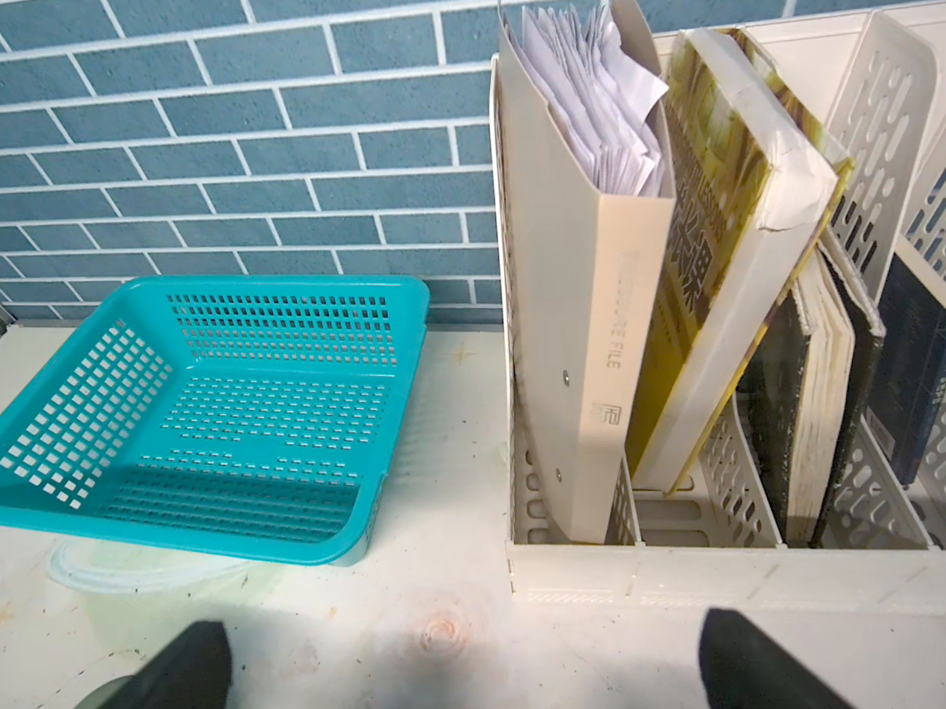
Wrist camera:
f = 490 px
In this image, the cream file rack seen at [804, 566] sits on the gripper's right.
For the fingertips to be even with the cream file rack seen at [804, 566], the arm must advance 6.0in.
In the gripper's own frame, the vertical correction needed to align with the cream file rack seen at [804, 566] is 6.1in down.
